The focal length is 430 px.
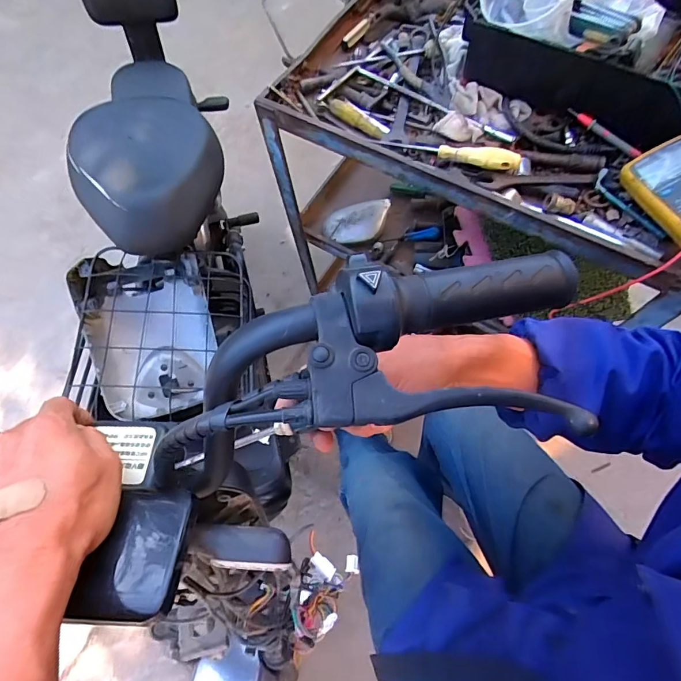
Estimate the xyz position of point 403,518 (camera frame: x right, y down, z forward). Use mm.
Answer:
(88, 251, 611)

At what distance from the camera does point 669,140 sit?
51.9cm

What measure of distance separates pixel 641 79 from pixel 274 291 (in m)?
1.01

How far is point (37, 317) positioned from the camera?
1.27 meters

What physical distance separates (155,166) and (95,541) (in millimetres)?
557

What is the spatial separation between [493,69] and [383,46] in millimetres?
192

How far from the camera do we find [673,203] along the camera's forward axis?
0.49 meters

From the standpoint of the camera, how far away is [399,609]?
0.54m

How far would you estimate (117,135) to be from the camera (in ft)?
2.19

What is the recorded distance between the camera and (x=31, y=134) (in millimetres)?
1512

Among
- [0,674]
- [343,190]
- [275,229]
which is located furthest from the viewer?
[275,229]

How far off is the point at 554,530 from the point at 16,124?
1992 mm

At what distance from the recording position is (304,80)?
68.0 cm

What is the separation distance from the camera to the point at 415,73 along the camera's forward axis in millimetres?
665

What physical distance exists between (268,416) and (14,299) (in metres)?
1.46

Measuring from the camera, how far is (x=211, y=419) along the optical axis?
0.24 metres

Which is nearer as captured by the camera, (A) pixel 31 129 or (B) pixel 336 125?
(B) pixel 336 125

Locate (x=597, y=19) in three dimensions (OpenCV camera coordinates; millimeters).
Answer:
(328, -410, 554)

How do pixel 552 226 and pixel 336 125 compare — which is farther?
pixel 336 125

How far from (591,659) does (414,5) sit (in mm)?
884

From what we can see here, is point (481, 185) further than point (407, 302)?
Yes

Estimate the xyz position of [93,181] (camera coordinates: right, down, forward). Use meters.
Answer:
(-0.365, -0.234, 0.641)

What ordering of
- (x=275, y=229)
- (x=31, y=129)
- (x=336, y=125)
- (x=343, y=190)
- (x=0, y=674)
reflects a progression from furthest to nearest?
1. (x=31, y=129)
2. (x=275, y=229)
3. (x=343, y=190)
4. (x=336, y=125)
5. (x=0, y=674)
